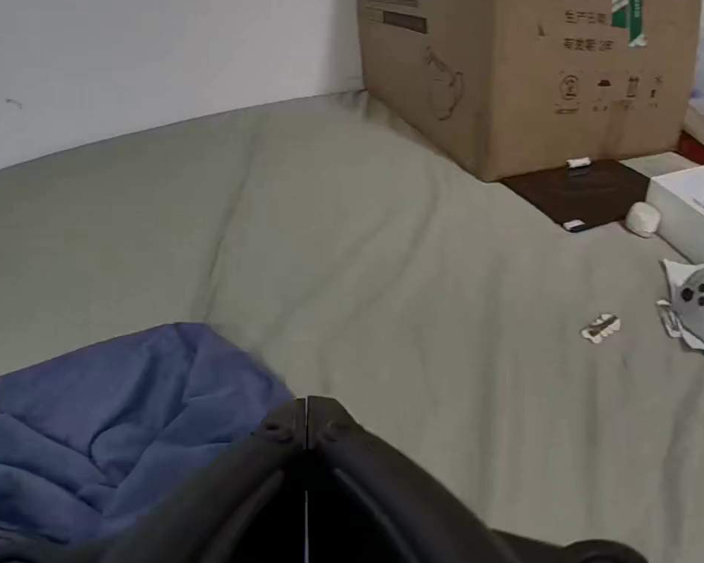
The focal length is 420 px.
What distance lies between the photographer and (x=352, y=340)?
385mm

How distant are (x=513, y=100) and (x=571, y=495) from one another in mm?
505

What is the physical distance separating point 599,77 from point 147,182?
786 mm

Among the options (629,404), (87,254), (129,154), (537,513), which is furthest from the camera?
(129,154)

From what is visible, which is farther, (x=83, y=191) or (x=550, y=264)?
(x=83, y=191)

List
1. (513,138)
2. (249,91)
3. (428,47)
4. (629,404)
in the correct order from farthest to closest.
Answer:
(249,91), (428,47), (513,138), (629,404)

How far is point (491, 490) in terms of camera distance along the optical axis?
0.270 m

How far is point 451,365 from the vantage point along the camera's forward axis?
0.358 metres

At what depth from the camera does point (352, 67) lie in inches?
40.29

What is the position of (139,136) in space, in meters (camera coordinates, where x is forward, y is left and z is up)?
(0.880, 0.504, 0.340)

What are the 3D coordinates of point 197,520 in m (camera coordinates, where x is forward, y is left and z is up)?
(0.063, 0.025, -0.042)

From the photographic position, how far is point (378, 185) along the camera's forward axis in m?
0.608

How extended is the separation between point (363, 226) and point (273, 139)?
36.8cm

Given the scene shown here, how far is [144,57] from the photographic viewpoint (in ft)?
2.743

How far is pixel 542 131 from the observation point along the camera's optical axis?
59.1 centimetres

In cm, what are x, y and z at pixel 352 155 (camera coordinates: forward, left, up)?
(69.9, -0.2, 21.4)

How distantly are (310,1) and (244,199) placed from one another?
2.098 ft

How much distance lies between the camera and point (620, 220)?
51.1 cm

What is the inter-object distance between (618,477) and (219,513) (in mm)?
316

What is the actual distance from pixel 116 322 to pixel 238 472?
15.73 inches

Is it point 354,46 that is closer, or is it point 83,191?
point 83,191

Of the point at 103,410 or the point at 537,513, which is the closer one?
the point at 537,513

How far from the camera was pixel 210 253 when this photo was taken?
49.7cm
